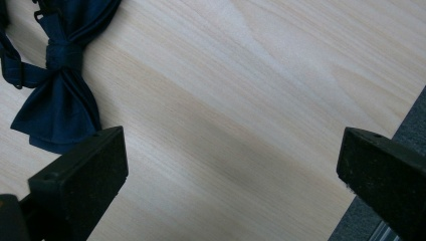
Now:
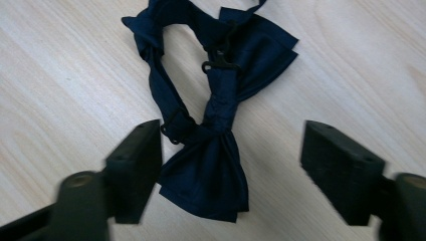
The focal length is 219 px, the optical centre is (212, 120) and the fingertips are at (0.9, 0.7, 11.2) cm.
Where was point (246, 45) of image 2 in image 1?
out of view
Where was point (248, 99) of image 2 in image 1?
[94, 44]
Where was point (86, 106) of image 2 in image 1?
out of view
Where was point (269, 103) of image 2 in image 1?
[115, 45]
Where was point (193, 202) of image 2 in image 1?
[57, 142]
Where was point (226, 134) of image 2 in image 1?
[64, 71]
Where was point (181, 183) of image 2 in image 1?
[41, 125]
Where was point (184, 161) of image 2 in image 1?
[37, 101]
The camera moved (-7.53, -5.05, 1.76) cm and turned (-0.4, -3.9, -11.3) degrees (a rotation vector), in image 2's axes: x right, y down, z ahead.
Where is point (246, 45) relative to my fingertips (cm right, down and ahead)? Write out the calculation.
Same point in image 1: out of view, so can't triangulate
Depth ≈ 11.9 cm
Right of the camera = (x - centre x) × depth / focal length = (246 - 212) × 11.9 / 219 = 1.8 cm
Down from the camera = (y - centre y) × depth / focal length = (45 - 120) × 11.9 / 219 = -4.1 cm
Offset = (right, down, depth) - fingertips = (1.8, -4.1, 11.9) - (0.9, 0.7, 11.2) = (0.9, -4.8, 0.7) cm
Is that point where the fingertips would close? no
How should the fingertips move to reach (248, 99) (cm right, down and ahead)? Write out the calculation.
Same point in image 1: (94, 44)
Lens distortion: small
Corrected for the turn = (94, 44) rotated by (0.4, 3.9, 11.3) degrees = (129, 25)
Parallax in x = 129 - 248 = -119 px
Pixels from centre = 129 - 212 = -83 px
Depth = (focal length × move right - pixels from centre × move ahead) / parallax = (219 × (-7.53) - (-83) × 1.76) / (-119) = (-1649.07 - (-146.08)) / (-119) = -1502.99 / (-119) = 12.6 cm
Right of the camera = (x - centre x) × depth / focal length = (248 - 212) × 12.6 / 219 = 2.1 cm
Down from the camera = (y - centre y) × depth / focal length = (99 - 120) × 12.6 / 219 = -1.2 cm
Offset = (right, down, depth) - fingertips = (2.1, -1.2, 12.6) - (0.9, 0.7, 11.2) = (1.2, -1.9, 1.4) cm
Is that point where the fingertips would close? no
